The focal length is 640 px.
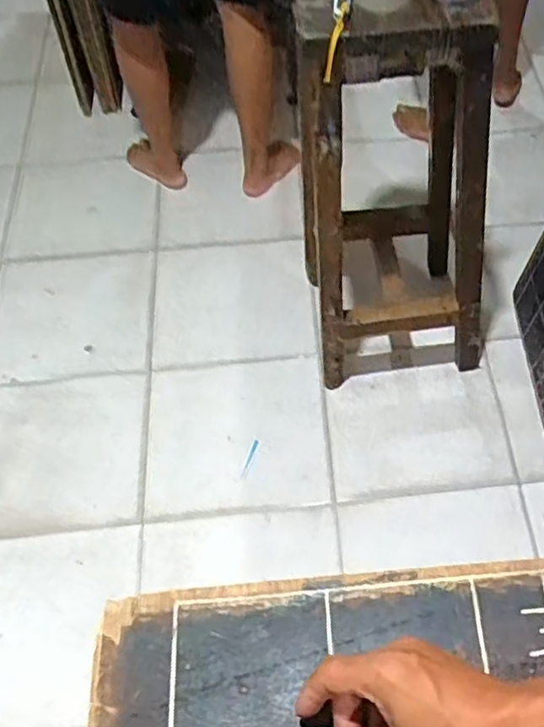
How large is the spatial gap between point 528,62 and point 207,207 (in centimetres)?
117.0

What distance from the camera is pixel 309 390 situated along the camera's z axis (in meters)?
1.571

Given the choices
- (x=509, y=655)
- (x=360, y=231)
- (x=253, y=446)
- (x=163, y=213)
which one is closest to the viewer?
(x=509, y=655)

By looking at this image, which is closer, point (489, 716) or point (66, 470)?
point (489, 716)

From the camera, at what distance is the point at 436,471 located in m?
1.340

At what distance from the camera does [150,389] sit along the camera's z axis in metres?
1.658

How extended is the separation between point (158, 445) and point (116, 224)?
2.511 feet

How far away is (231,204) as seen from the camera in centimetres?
203.4

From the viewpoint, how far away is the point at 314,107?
1.104 m

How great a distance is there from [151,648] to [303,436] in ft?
3.447

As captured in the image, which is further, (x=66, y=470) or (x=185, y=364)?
(x=185, y=364)

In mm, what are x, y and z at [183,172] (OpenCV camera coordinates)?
(-244, -551, 2193)

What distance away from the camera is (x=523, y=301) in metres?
1.475

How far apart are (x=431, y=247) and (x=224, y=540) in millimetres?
913

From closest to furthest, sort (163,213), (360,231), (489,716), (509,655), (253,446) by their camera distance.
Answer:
(489,716) < (509,655) < (253,446) < (360,231) < (163,213)

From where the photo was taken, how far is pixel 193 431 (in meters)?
1.530

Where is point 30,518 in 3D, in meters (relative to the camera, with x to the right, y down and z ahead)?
(-0.506, 0.343, 1.450)

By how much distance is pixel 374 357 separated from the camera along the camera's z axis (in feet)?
5.137

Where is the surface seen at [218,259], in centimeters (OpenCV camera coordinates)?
(-11.9, -24.3, 176.0)

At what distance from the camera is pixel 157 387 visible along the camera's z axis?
1.655 m

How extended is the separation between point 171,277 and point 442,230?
0.690 meters

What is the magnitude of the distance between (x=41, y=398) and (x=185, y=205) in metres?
0.752

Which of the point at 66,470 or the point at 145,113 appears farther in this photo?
the point at 145,113
